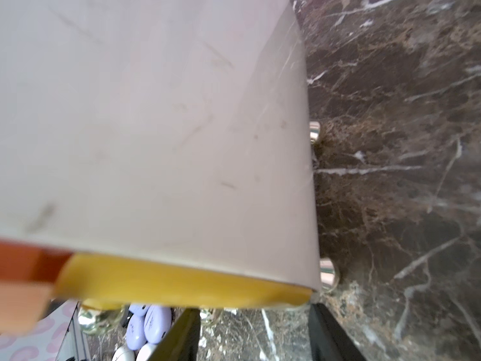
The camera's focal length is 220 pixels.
Query: how far left or right do the fingers have to go to be in line with the lilac case at x=135, y=335
Result: 177 mm left
Query: Based on the wrist camera, what up or down move of the end effector aligns it with the lilac case at x=135, y=335?
Result: 234 mm down
Query: How far away does the lilac case at x=135, y=335 sit from the point where this was shot?
Result: 325 mm
